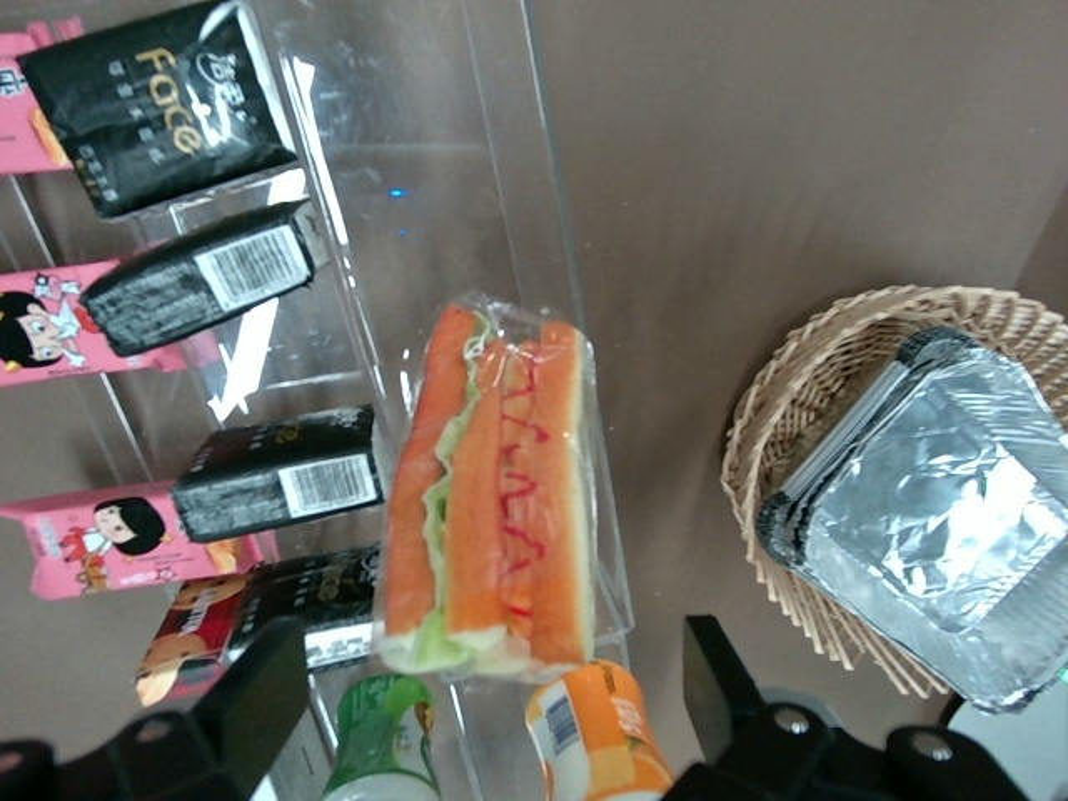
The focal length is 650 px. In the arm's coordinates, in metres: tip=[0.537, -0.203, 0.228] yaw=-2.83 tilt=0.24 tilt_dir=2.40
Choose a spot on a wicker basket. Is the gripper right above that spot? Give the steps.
Wicker basket: at (785, 387)
Going straight down, the gripper lands at: (500, 622)
Offset right in the picture ≈ 0.164 m
Offset up in the picture ≈ -0.010 m (measured in the arm's xy plane; from this camera angle, the point appears above the landing spot)
Picture right, in the arm's axes = (cos(yaw), sin(yaw)) = (cos(-2.83), sin(-2.83)) = (-0.952, -0.307)
Picture up, in the arm's axes = (-sin(yaw), cos(yaw)) = (0.307, -0.952)
Move = offset right * picture right + offset up * picture up = 0.164 * (-0.952, -0.307) + (-0.010) * (0.307, -0.952) = (-0.159, -0.041) m
Target = tip + move = (0.537, -0.203) + (-0.159, -0.041) = (0.378, -0.244) m
Length of the move = sqrt((-0.159)^2 + (-0.041)^2) = 0.164 m
Lined up (within 0.02 m)? 0.164 >= 0.02, so no
